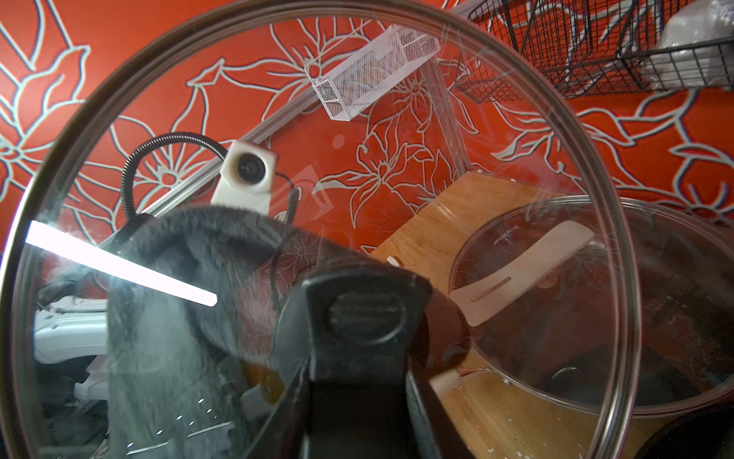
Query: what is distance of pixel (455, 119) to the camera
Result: That's 30.9 in.
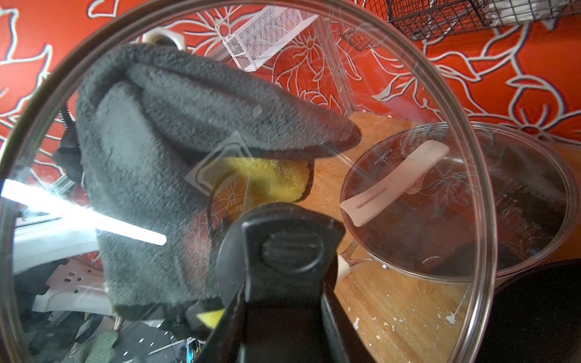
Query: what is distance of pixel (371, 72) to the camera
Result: That's 26.6 in.
